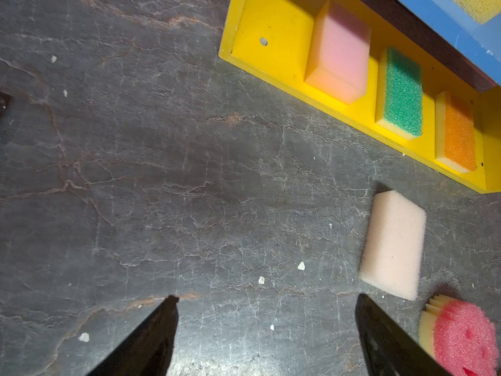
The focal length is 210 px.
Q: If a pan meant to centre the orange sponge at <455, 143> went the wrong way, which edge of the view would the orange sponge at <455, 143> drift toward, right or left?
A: right
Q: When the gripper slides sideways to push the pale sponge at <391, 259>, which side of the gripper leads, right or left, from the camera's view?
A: right
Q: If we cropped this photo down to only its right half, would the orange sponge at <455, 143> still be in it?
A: yes
